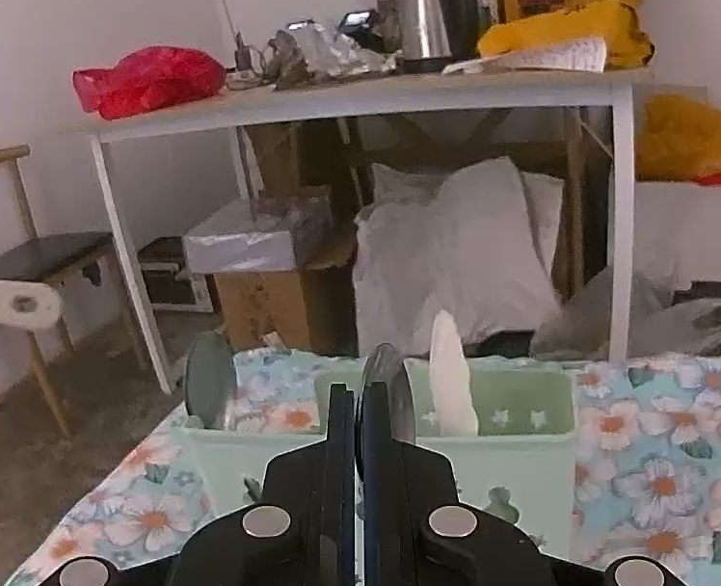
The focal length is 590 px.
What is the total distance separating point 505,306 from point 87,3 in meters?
1.651

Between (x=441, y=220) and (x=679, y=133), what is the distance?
0.895 meters

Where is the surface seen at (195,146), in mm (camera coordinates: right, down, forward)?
(-658, -574, 2238)

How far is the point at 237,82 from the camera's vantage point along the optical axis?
1.412 m

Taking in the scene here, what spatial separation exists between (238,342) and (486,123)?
987 mm

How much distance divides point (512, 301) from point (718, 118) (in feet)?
3.289

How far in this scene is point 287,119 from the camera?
3.253 ft

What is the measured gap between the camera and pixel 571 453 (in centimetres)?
22.2

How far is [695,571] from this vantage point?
0.887 feet

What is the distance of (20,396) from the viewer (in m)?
1.515

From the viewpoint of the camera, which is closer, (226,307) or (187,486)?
(187,486)

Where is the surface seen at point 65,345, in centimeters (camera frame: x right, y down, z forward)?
(-93.8, 17.7, 171.5)

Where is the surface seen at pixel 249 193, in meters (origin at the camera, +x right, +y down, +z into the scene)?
(-0.336, -0.299, 1.748)

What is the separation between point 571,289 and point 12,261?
149.9 cm

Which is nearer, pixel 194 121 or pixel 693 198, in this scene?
pixel 194 121

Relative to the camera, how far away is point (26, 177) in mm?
1561

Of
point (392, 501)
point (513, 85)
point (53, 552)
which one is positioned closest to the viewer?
point (392, 501)

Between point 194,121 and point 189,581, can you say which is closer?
point 189,581

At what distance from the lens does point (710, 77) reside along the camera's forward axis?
1670 millimetres

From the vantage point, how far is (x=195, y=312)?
1.901 meters

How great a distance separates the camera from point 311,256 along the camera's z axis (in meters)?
1.378

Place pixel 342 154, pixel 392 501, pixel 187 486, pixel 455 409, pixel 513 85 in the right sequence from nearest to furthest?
pixel 392 501 < pixel 455 409 < pixel 187 486 < pixel 513 85 < pixel 342 154

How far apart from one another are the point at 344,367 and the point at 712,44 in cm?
183.9
